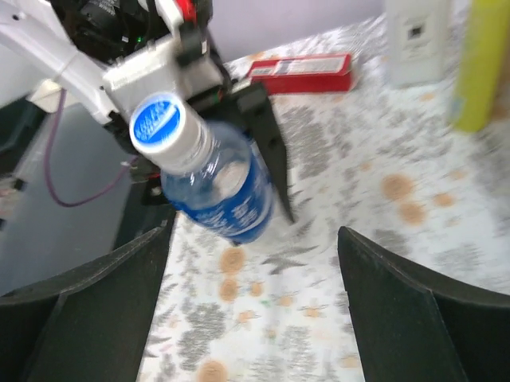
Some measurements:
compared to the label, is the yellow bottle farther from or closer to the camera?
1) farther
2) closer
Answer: 2
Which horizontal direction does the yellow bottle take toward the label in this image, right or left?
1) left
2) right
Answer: 1
